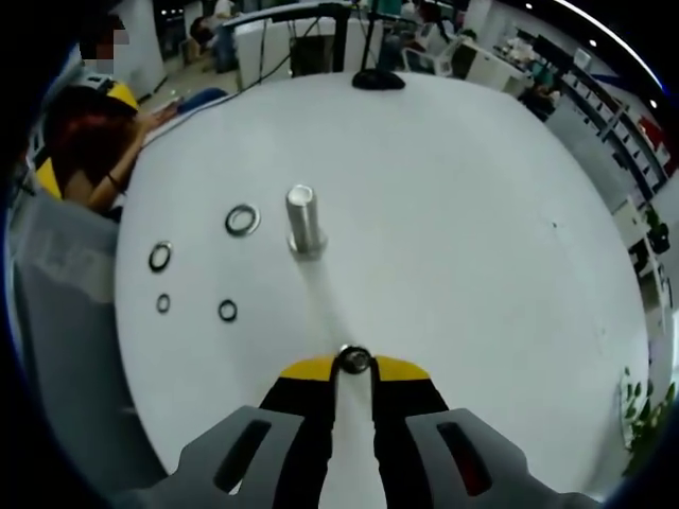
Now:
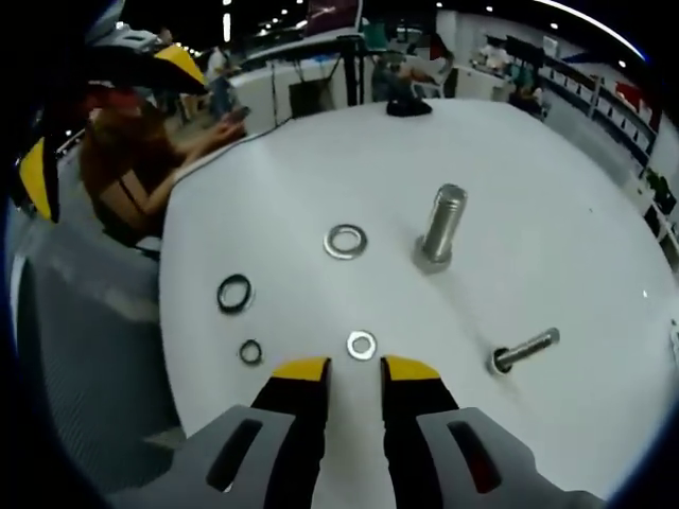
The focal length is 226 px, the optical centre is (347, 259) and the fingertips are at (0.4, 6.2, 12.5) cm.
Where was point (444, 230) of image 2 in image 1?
[300, 227]
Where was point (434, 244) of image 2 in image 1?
[295, 235]
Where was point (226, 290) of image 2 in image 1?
[156, 254]
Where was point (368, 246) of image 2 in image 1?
[258, 227]
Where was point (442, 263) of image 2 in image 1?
[305, 254]
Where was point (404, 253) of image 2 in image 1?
[285, 240]
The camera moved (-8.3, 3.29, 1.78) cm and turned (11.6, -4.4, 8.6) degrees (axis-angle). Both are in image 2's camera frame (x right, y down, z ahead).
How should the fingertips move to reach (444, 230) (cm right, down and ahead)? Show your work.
Match in image 1: (300, 227)
Lens distortion: small
Corrected for the turn = (300, 227) rotated by (-11.6, 4.4, -8.6) degrees = (317, 279)
Parallax in x = 317 - 444 = -127 px
Pixels from centre = 317 - 347 = -30 px
Depth = (focal length × move right - pixels from centre × move ahead) / parallax = (226 × (-8.3) - (-30) × 1.78) / (-127) = (-1875.8 - (-53.4)) / (-127) = -1822.4 / (-127) = 14.3 cm
Right of the camera ≈ 6.6 cm
Down from the camera ≈ -2.0 cm
From the fingertips = (right, down, depth) - fingertips = (6.6, -2.0, 14.3) - (0.4, 6.2, 12.5) = (6.2, -8.2, 1.8) cm
Between the fingers? no
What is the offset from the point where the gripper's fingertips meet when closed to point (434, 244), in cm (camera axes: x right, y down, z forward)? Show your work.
Match in image 1: (295, 235)
Lens distortion: small
Corrected for the turn = (295, 235) rotated by (-11.6, 4.4, -8.6) degrees = (313, 287)
Parallax in x = 313 - 434 = -121 px
Pixels from centre = 313 - 347 = -34 px
Depth = (focal length × move right - pixels from centre × move ahead) / parallax = (226 × (-8.3) - (-34) × 1.78) / (-121) = (-1875.8 - (-60.52)) / (-121) = -1815.28 / (-121) = 15.0 cm
Right of the camera ≈ 6.1 cm
Down from the camera ≈ -1.0 cm
From the fingertips = (right, down, depth) - fingertips = (6.1, -1.0, 15.0) - (0.4, 6.2, 12.5) = (5.7, -7.2, 2.5) cm
Between the fingers? no
